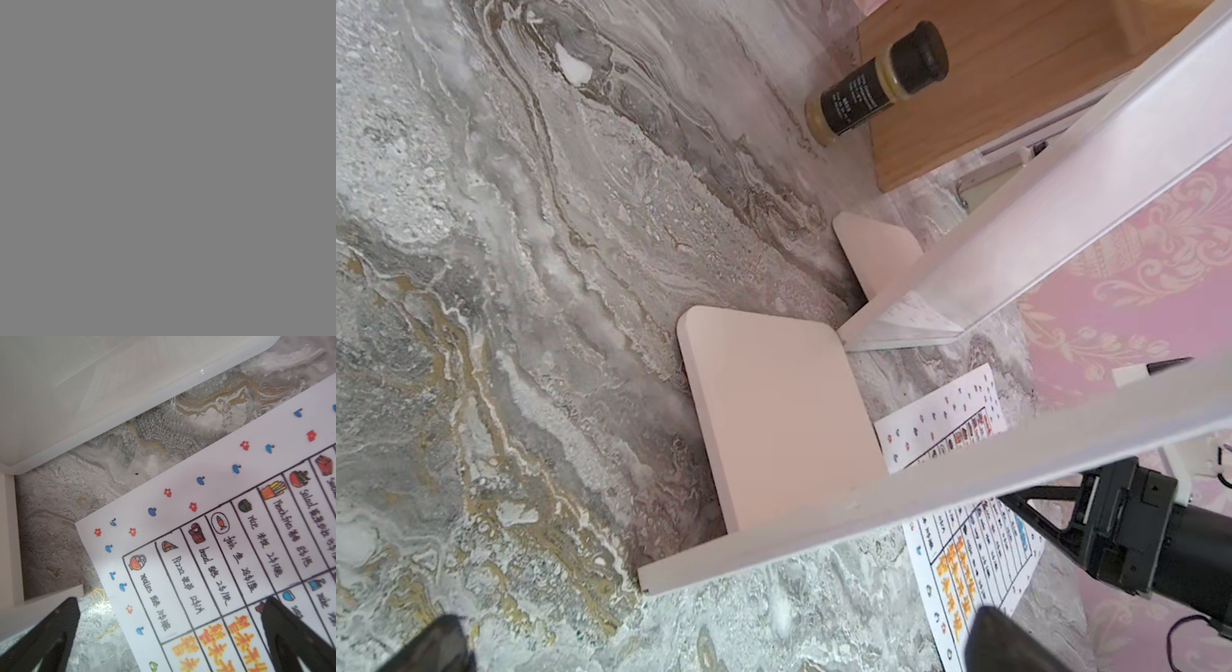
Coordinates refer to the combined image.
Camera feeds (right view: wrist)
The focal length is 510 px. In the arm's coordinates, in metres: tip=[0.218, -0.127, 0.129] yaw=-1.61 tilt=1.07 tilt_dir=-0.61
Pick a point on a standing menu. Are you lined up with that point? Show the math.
Standing menu: at (802, 528)
Going straight down, the gripper lands at: (474, 596)
Offset right in the image: about 0.056 m
Offset up in the image: about 0.019 m
Image right, in the arm's axes = (cos(yaw), sin(yaw)) = (cos(-1.61), sin(-1.61)) = (-0.039, -0.999)
Image up, in the arm's axes = (-sin(yaw), cos(yaw)) = (0.999, -0.039)
Move = offset right * image right + offset up * image up = 0.056 * (-0.039, -0.999) + 0.019 * (0.999, -0.039) = (0.017, -0.057) m
Target = tip + move = (0.218, -0.127) + (0.017, -0.057) = (0.235, -0.184) m
Length of the move = sqrt(0.017^2 + (-0.057)^2) = 0.059 m
Lined up (within 0.02 m)? 0.059 >= 0.02, so no
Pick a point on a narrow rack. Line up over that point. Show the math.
Narrow rack: at (772, 417)
Going straight down, the gripper lands at: (474, 596)
Offset right in the image: about 0.141 m
Offset up in the image: about 0.077 m
Image right, in the arm's axes = (cos(yaw), sin(yaw)) = (cos(-1.61), sin(-1.61)) = (-0.039, -0.999)
Image up, in the arm's axes = (-sin(yaw), cos(yaw)) = (0.999, -0.039)
Move = offset right * image right + offset up * image up = 0.141 * (-0.039, -0.999) + 0.077 * (0.999, -0.039) = (0.071, -0.144) m
Target = tip + move = (0.218, -0.127) + (0.071, -0.144) = (0.289, -0.271) m
Length of the move = sqrt(0.071^2 + (-0.144)^2) = 0.161 m
Lined up before moving (within 0.02 m)? 0.161 >= 0.02, so no
